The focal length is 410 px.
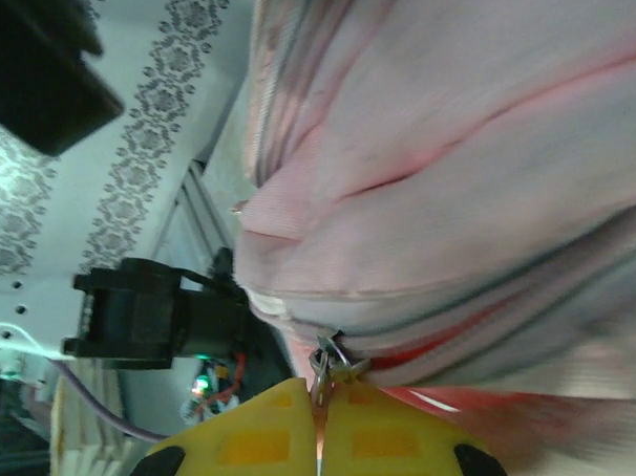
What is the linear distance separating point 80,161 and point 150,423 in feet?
1.23

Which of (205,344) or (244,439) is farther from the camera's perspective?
(205,344)

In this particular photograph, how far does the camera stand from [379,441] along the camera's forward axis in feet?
0.21

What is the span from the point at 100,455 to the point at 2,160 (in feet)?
1.35

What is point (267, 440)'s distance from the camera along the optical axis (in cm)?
7.0

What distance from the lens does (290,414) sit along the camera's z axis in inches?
2.86

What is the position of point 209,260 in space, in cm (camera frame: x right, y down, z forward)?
(-13.4, 2.8, 50.9)

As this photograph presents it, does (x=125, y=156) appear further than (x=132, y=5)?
Yes

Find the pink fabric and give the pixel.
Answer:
[448,127]

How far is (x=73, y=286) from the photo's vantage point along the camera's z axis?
1.001 feet

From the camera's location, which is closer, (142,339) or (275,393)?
(275,393)

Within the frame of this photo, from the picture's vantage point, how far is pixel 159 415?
1.779 ft

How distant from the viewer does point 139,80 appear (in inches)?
21.32

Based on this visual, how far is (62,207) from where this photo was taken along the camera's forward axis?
1.914 ft

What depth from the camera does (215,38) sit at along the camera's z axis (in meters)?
0.55

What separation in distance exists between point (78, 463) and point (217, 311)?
0.37 metres

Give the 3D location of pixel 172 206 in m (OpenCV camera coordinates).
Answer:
(-0.233, -0.051, 0.658)

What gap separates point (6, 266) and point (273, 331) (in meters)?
0.48
